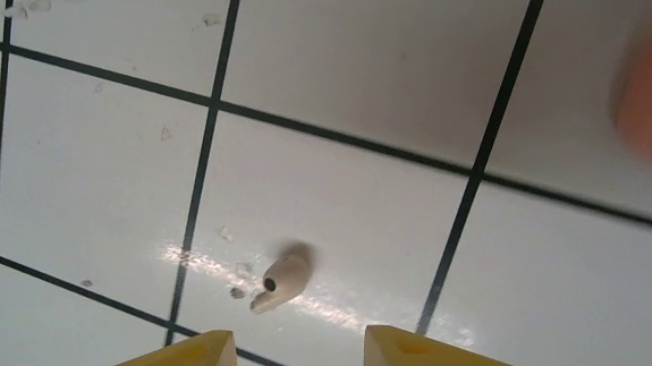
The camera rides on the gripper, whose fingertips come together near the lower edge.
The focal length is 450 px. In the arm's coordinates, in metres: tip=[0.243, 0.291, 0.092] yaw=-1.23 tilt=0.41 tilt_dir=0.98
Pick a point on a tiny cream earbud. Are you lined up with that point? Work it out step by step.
Tiny cream earbud: at (285, 281)
Where the gripper would land: (349, 248)
Gap right in the image ≈ -0.023 m
Gap up in the image ≈ -0.010 m
Image right, in the arm's axes = (cos(yaw), sin(yaw)) = (cos(-1.23), sin(-1.23)) = (0.334, -0.942)
Image up, in the arm's axes = (-sin(yaw), cos(yaw)) = (0.942, 0.334)
Move = gap right × image right + gap up × image up = -0.023 × (0.334, -0.942) + (-0.010) × (0.942, 0.334) = (-0.017, 0.018) m
Target = tip + move = (0.243, 0.291) + (-0.017, 0.018) = (0.226, 0.309) m
Length of the move = √((-0.017)² + 0.018²) = 0.025 m
Lined up (within 0.02 m)? 0.025 ≥ 0.02, so no
